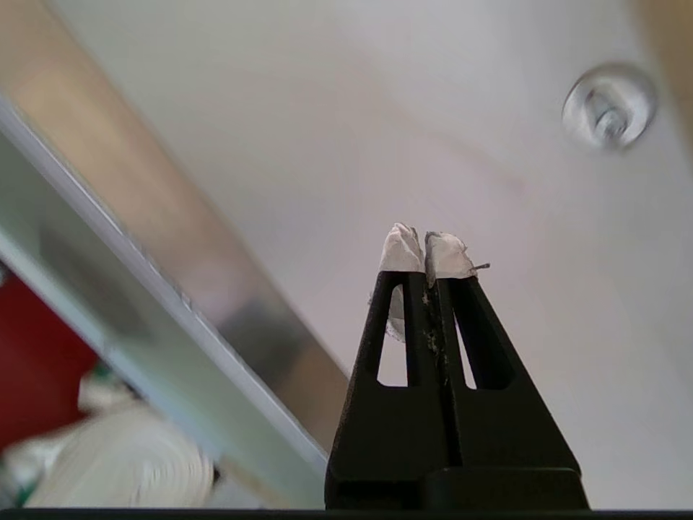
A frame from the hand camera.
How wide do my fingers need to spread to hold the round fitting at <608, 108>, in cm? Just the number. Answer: 5.7
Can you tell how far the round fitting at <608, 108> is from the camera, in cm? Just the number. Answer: 31.2
